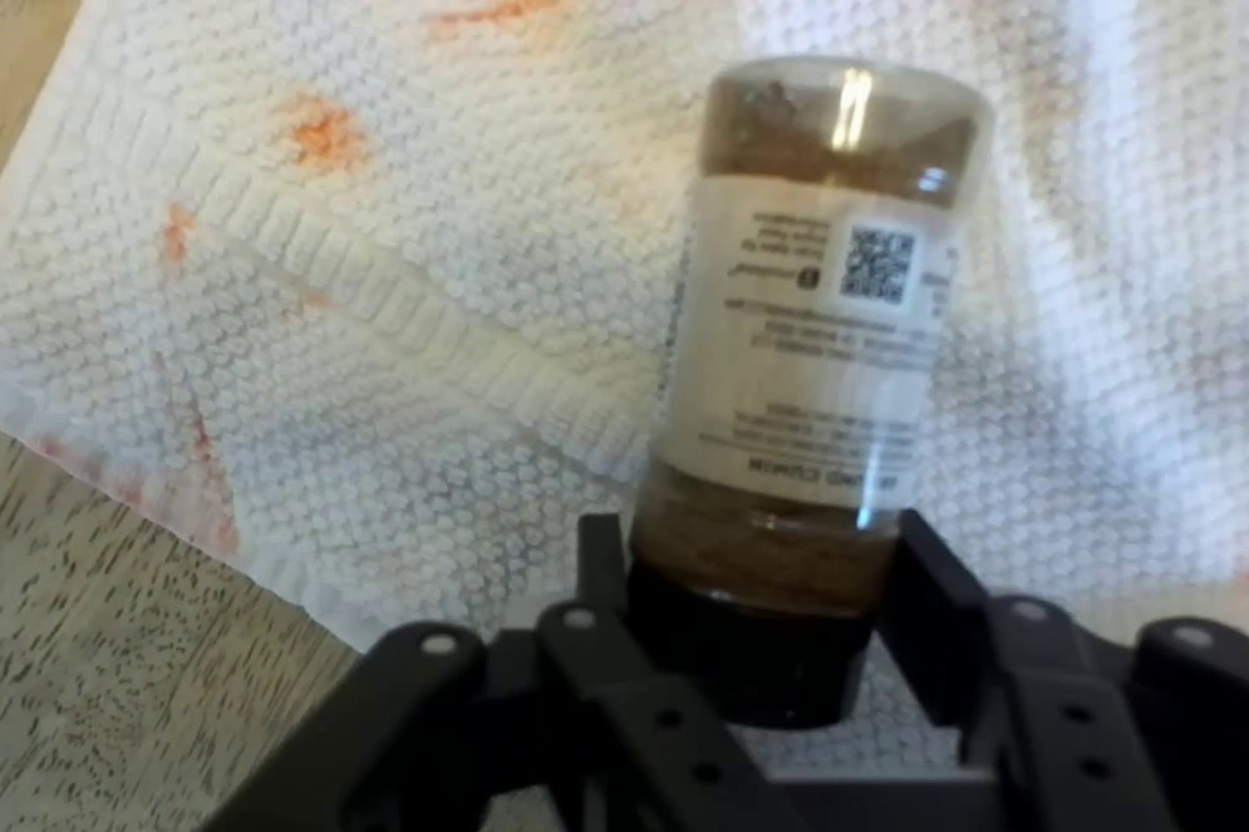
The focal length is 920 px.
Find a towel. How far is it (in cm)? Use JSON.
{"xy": [306, 311], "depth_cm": 19.3}
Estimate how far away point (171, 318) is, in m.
0.192
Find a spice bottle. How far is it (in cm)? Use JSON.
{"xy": [842, 142], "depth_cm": 12.9}
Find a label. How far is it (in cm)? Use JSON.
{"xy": [820, 261], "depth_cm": 13.1}
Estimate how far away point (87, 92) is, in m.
0.186
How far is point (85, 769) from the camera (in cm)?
21.3
